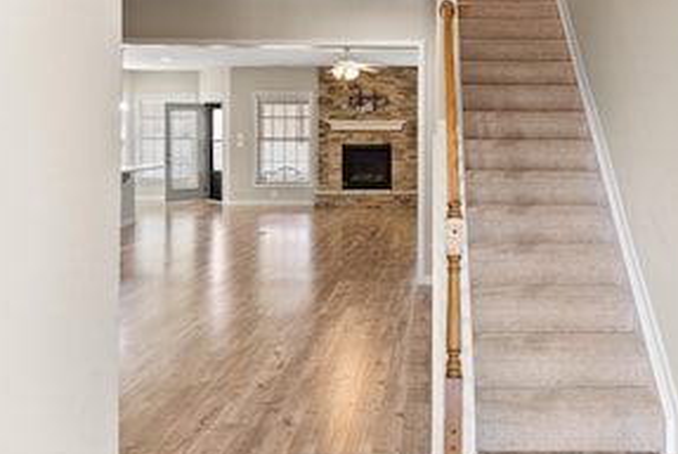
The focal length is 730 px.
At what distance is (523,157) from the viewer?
4.33m

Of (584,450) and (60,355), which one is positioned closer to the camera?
(60,355)

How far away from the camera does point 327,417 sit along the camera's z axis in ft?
11.6

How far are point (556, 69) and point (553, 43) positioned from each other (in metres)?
0.40

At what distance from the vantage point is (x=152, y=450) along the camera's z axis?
3309mm

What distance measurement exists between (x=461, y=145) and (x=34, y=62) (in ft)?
10.5

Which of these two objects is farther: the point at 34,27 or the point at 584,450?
the point at 584,450

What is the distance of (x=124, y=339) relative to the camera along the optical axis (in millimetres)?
5023

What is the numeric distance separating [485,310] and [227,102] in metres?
10.2

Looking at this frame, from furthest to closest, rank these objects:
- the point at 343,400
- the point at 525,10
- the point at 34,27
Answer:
the point at 525,10
the point at 343,400
the point at 34,27

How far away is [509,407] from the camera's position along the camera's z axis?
3.11 meters

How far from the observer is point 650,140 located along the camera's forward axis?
10.5ft

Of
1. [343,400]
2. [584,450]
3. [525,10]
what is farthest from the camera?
[525,10]

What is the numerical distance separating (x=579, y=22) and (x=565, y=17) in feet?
1.75

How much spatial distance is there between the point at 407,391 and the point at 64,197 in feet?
8.19

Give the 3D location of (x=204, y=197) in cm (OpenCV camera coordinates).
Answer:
(-244, -61, 1428)

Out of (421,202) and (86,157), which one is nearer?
(86,157)

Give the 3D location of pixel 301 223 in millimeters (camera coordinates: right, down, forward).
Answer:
(-487, -85, 10796)

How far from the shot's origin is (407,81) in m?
12.9

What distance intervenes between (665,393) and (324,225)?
7.63 metres

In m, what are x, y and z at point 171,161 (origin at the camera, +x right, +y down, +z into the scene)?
(-2.96, -1.24, 13.87)

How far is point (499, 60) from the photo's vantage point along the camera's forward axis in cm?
522

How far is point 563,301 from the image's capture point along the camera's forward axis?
3.49 m
